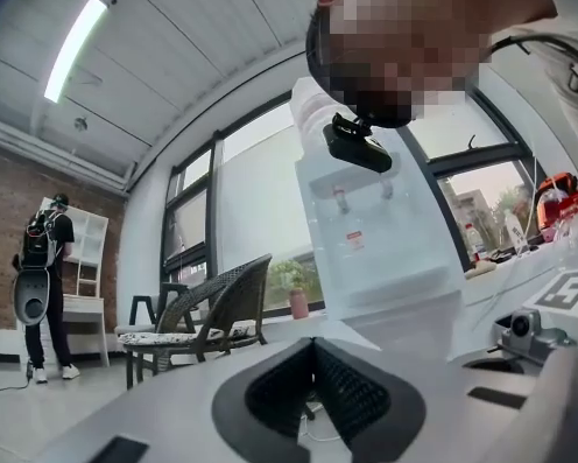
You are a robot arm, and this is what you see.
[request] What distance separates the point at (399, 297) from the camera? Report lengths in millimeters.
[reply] 275 mm
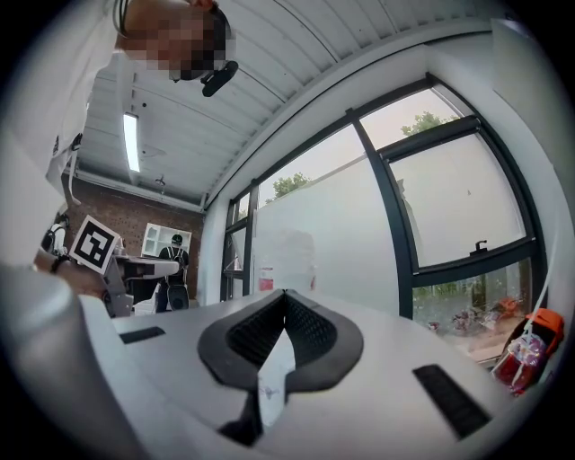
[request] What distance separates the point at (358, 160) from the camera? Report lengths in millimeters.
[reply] 1004 mm
